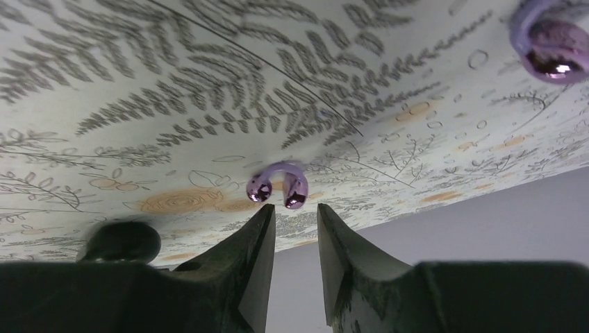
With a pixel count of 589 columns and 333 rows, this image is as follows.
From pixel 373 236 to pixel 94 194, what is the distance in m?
0.43

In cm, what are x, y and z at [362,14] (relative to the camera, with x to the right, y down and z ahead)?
(1.4, -3.3, 6.4)

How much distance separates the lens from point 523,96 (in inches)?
4.85

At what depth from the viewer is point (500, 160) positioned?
231mm

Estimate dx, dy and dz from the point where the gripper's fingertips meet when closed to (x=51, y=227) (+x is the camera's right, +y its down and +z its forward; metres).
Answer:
(-0.128, 0.012, 0.007)

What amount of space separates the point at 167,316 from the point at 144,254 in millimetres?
159

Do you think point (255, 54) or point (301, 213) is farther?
point (301, 213)

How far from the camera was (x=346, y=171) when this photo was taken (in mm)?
172

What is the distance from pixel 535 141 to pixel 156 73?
0.23 metres

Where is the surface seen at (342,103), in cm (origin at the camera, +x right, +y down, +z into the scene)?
(1.5, -2.2, 9.8)

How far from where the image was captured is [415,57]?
0.271 feet

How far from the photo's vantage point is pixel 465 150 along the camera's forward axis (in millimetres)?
182

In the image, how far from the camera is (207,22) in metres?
0.06

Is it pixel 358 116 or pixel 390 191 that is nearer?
pixel 358 116

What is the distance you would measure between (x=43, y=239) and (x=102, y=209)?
2.44 inches

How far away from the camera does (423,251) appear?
452 millimetres

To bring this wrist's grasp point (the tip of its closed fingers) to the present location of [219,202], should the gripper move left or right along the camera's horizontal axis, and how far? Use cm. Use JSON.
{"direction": "left", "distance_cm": 4.5}

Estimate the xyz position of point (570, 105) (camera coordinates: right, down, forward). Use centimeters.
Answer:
(13.4, -3.2, 14.6)

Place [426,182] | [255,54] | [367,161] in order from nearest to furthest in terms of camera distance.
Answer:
1. [255,54]
2. [367,161]
3. [426,182]

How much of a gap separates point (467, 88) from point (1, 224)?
207mm

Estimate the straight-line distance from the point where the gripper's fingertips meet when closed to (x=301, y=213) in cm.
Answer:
11.2

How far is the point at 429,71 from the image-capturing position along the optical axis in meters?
0.09

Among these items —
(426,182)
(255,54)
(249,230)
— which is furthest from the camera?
(426,182)

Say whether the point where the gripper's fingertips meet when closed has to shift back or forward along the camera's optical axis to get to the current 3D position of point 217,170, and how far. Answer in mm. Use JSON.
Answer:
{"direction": "back", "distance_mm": 20}

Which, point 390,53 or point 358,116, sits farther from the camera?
point 358,116

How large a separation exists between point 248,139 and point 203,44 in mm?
48

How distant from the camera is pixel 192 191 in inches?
5.82
